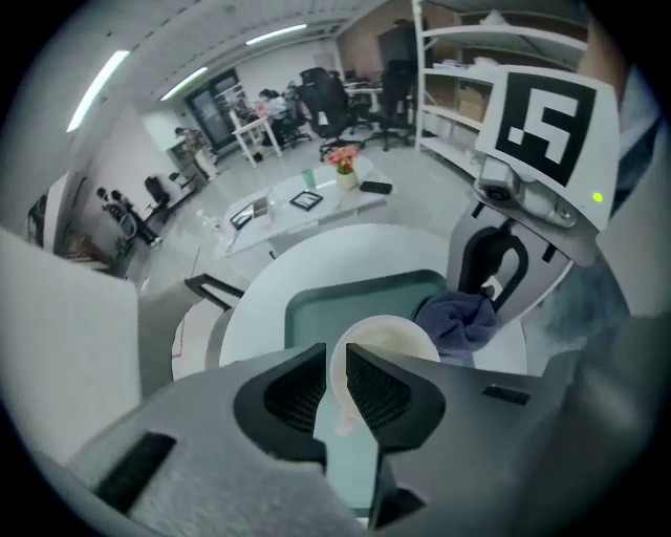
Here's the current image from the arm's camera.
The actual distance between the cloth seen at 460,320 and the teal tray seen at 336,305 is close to 0.16 m.
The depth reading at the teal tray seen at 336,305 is 0.23 m.
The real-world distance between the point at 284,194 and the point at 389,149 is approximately 1.82 m.
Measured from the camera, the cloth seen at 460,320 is 0.09 m away.
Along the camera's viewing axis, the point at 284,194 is 0.84 m out.
